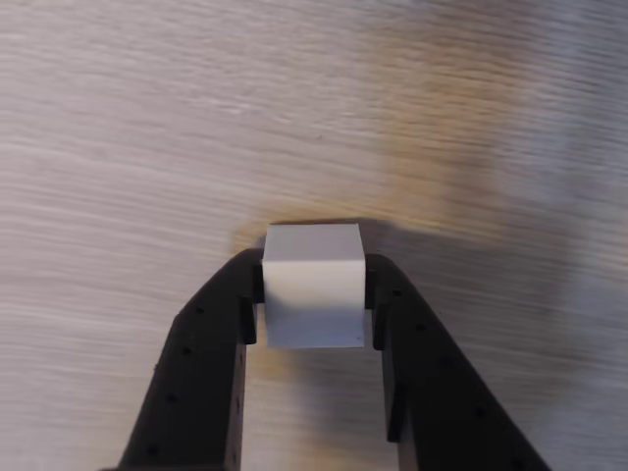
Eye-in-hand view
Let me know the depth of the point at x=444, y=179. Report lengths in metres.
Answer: 0.120 m.
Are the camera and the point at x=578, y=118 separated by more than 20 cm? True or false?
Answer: False.
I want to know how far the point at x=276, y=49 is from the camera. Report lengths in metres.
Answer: 0.106 m.
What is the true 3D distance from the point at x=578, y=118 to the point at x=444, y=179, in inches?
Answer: 2.0 in.
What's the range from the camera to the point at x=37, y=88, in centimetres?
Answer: 10.6 cm.
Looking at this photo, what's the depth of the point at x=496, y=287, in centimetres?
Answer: 13.2 cm.
